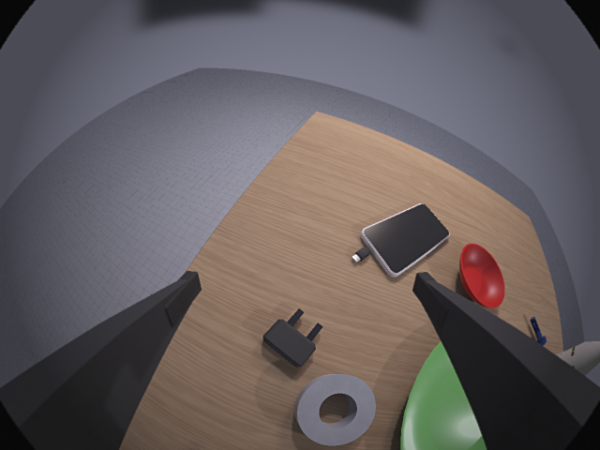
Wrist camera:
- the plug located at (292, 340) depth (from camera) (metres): 0.16
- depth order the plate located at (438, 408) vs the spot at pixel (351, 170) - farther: spot at pixel (351, 170)
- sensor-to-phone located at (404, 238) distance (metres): 0.26
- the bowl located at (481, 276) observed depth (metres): 0.24
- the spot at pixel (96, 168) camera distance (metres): 1.48
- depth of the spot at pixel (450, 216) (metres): 0.32
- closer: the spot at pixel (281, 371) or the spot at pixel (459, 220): spot at pixel (281, 371)
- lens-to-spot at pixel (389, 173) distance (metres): 0.36
